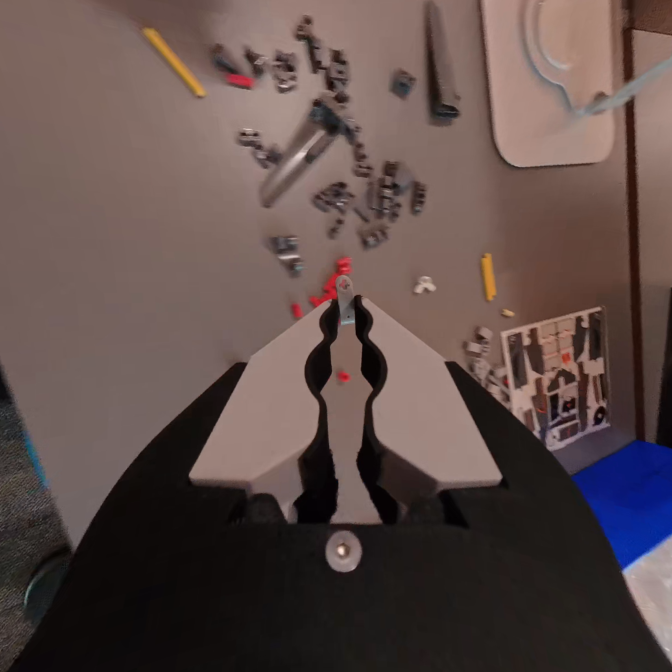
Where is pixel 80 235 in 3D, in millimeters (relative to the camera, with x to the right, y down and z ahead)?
(-149, -59, 192)

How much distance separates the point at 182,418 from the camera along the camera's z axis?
0.078m

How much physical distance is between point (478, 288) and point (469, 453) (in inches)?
10.18

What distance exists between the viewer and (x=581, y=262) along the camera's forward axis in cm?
33.8

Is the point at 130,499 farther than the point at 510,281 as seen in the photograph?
No

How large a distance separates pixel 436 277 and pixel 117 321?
0.791 ft

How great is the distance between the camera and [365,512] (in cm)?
27.6

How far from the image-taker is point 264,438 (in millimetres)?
73

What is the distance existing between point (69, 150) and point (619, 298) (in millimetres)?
528

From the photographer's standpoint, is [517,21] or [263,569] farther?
[517,21]

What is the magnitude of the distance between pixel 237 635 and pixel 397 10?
35.6 cm

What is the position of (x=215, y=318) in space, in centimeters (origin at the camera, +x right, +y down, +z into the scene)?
(-8.2, -1.2, 22.1)

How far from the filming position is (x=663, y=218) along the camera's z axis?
1.249 feet

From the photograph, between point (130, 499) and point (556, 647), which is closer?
point (556, 647)

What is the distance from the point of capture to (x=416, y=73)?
9.90 inches

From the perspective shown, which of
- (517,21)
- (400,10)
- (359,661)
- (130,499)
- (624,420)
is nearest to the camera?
(359,661)

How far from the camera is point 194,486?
64mm

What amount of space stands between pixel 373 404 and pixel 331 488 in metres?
0.213

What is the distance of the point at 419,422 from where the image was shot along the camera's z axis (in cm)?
7.6

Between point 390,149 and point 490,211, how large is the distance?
0.371 feet

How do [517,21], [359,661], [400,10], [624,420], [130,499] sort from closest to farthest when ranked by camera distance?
[359,661] → [130,499] → [400,10] → [517,21] → [624,420]

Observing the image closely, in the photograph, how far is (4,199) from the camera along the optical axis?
179mm

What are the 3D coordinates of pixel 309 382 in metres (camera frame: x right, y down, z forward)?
(-0.007, 0.013, 0.087)
